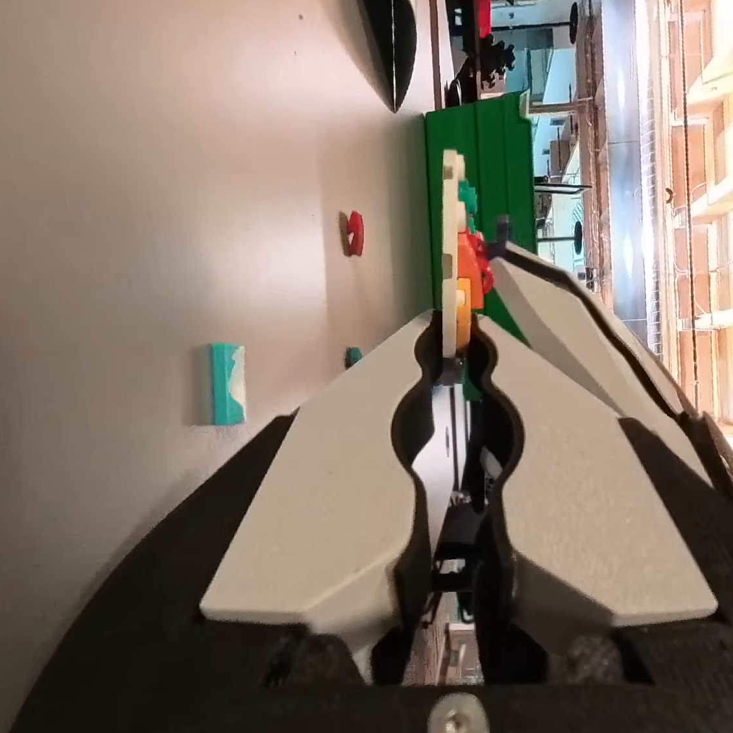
[request] Quick one: depth of the surface at column 446, row 356?
1. 4.9 inches
2. 2.9 inches
[reply] 1. 4.9 inches
[request] In three-dimensional space, how far apart are the plate at pixel column 453, row 220 and the surface at column 329, row 480?
1. 1.6 inches
2. 2.6 inches
[reply] 2. 2.6 inches
[request] Quick one: depth of the plate at pixel column 453, row 220?
1. 4.6 inches
2. 3.2 inches
[reply] 1. 4.6 inches
[request] If you measured straight from the surface at column 102, row 601 to the surface at column 558, row 536 with a ruler, what would you get?
1. 11.2 inches
2. 24.6 inches
3. 2.3 inches
4. 5.1 inches
[reply] 3. 2.3 inches
[request] Pick the nearer of the surface at column 102, row 601 and the surface at column 442, row 12.
1. the surface at column 102, row 601
2. the surface at column 442, row 12
[reply] 1. the surface at column 102, row 601
